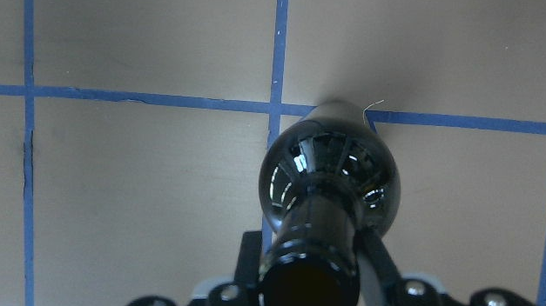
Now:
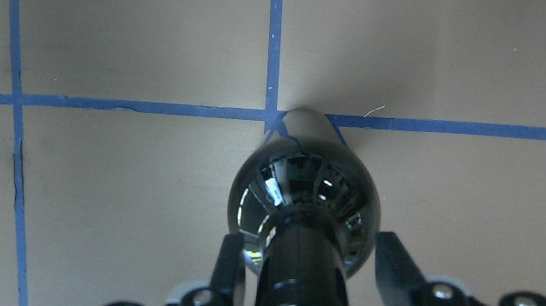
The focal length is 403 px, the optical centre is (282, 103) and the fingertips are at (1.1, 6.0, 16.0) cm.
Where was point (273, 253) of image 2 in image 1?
[291, 217]
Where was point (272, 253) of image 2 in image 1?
[290, 217]
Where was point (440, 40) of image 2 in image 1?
[439, 38]
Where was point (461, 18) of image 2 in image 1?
[460, 17]
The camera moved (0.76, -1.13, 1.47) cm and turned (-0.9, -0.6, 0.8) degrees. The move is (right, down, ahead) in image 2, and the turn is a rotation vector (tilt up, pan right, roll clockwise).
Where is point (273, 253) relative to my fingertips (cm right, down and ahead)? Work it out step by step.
Match in image 1: (291, 217)
Lens distortion: small
With the camera's turn undone = (291, 217) rotated by (0.9, 0.6, -0.8) degrees = (297, 210)
Disparity in y = 210 - 253 = -43 px
Pixels from centre = 210 - 103 = 107 px
Depth = (focal length * move down - pixels from centre * move ahead) / disparity = (403 * (-1.13) - 107 * 1.47) / (-43) = (-455.39 - 157.29) / (-43) = -612.68 / (-43) = 14.2 cm
Right of the camera = (x - centre x) * depth / focal length = (273 - 282) * 14.2 / 403 = -0.3 cm
Down from the camera = (y - centre y) * depth / focal length = (253 - 103) * 14.2 / 403 = 5.3 cm
Offset = (right, down, depth) - fingertips = (-0.3, 5.3, 14.2) - (1.1, 6.0, 16.0) = (-1.4, -0.7, -1.8) cm
Would closing now pinch that exact spot? yes
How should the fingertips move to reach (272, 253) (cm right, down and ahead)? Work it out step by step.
Match in image 1: (290, 217)
Lens distortion: small
With the camera's turn undone = (290, 217) rotated by (0.9, 0.6, -0.8) degrees = (296, 210)
Disparity in y = 210 - 253 = -43 px
Pixels from centre = 210 - 103 = 107 px
Depth = (focal length * move down - pixels from centre * move ahead) / disparity = (403 * (-1.13) - 107 * 1.47) / (-43) = (-455.39 - 157.29) / (-43) = -612.68 / (-43) = 14.2 cm
Right of the camera = (x - centre x) * depth / focal length = (272 - 282) * 14.2 / 403 = -0.4 cm
Down from the camera = (y - centre y) * depth / focal length = (253 - 103) * 14.2 / 403 = 5.3 cm
Offset = (right, down, depth) - fingertips = (-0.4, 5.3, 14.2) - (1.1, 6.0, 16.0) = (-1.5, -0.7, -1.8) cm
Would closing now pinch that exact spot? yes
